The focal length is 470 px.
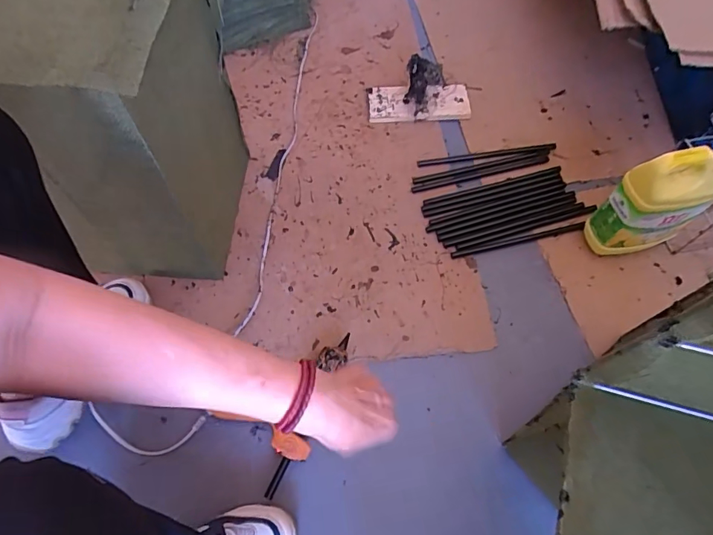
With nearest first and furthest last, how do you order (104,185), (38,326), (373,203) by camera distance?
(38,326), (104,185), (373,203)

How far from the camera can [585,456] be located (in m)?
0.40

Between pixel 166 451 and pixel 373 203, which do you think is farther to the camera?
pixel 373 203

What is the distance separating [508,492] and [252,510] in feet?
1.11

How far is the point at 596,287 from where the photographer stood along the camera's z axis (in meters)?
0.77

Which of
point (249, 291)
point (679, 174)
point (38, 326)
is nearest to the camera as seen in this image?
point (38, 326)

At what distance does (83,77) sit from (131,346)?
22.6cm

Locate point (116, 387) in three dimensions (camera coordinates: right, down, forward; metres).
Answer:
(-0.156, 0.078, 0.303)

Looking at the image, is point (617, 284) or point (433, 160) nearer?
point (617, 284)

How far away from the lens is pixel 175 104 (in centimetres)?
62.6

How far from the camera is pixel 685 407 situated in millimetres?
410

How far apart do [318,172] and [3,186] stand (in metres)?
0.56

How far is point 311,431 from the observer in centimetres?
35.8

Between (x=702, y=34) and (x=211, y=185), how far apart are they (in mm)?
905

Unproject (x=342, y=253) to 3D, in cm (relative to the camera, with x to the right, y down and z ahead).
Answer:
(-2.4, -2.3, 78.5)

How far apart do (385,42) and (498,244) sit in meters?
0.54

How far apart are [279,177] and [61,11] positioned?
45.9 cm

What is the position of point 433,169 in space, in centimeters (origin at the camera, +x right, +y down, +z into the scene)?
(14.4, -18.3, 86.8)

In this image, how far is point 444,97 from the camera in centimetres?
93.5

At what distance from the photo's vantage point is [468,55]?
1034mm

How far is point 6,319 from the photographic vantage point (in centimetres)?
26.5

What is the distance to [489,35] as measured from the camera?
108.5 cm

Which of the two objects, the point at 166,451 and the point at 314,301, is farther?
the point at 314,301
